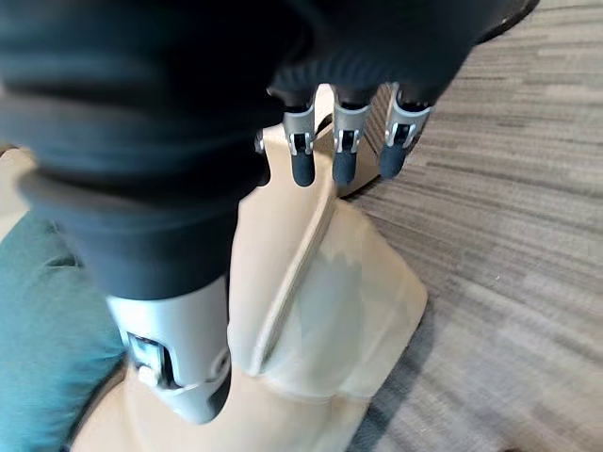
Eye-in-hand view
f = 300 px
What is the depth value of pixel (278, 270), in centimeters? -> 30.6
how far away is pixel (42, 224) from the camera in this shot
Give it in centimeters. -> 58.7
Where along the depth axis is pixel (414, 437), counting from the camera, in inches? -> 21.5
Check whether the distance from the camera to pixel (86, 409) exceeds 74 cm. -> No
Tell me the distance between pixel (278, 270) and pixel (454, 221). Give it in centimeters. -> 52.4
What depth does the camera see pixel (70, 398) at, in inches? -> 19.4
